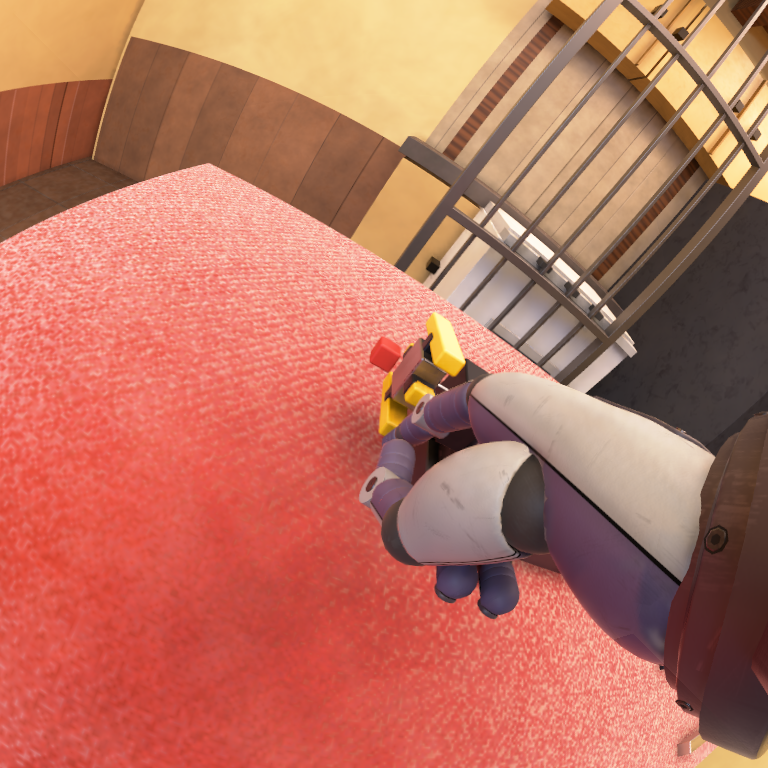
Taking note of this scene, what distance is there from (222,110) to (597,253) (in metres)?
2.080

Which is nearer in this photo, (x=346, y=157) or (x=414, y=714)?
(x=414, y=714)

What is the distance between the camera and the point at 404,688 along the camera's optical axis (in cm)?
16.3

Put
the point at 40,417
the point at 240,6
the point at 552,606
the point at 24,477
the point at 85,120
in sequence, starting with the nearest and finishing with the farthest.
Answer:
1. the point at 24,477
2. the point at 40,417
3. the point at 552,606
4. the point at 240,6
5. the point at 85,120

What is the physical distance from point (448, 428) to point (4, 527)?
0.229m

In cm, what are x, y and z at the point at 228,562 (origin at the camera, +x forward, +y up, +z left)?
(16.7, -9.4, 8.2)

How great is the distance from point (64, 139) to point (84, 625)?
2.596 metres

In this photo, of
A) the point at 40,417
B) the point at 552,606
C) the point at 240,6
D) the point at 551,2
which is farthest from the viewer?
the point at 240,6

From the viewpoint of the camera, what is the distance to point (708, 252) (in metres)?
1.033

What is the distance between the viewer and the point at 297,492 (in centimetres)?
22.0

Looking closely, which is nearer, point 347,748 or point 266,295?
point 347,748

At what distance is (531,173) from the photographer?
4.752ft

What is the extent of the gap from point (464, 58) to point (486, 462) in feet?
6.036

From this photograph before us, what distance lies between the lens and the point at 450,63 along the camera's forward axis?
1182 millimetres

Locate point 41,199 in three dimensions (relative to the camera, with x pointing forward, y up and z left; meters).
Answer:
(1.123, 0.938, 1.741)

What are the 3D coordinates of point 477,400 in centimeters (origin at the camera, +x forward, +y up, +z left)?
(11.8, -0.5, -3.1)

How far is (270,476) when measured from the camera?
0.710 feet

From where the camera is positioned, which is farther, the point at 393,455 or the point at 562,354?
the point at 562,354

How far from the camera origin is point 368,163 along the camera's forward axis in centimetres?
154.0

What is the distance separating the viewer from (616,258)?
161.1cm

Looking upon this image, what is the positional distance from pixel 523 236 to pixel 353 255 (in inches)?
20.56

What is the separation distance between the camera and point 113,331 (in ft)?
0.688

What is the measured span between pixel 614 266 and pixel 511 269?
1.171 m
